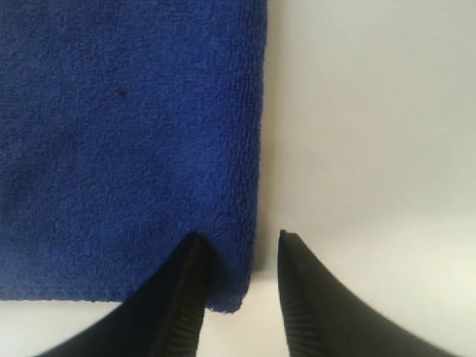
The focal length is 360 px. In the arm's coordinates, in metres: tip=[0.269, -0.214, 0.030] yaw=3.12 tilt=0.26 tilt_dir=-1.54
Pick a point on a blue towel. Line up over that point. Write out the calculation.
Blue towel: at (131, 97)
Where the gripper would land: (241, 259)
Offset right in the image ≈ -0.037 m
Offset up in the image ≈ 0.052 m
Image right, in the arm's axes = (cos(yaw), sin(yaw)) = (cos(3.12), sin(3.12)) = (-1.000, 0.022)
Image up, in the arm's axes = (-sin(yaw), cos(yaw)) = (-0.022, -1.000)
Move = offset right × image right + offset up × image up = -0.037 × (-1.000, 0.022) + 0.052 × (-0.022, -1.000) = (0.036, -0.053) m
Goal = tip + move = (0.269, -0.214) + (0.036, -0.053) = (0.305, -0.267) m
Distance to move = √(0.036² + (-0.053)²) = 0.064 m
Lined up to begin with (within 0.02 m)? 0.064 ≥ 0.02, so no
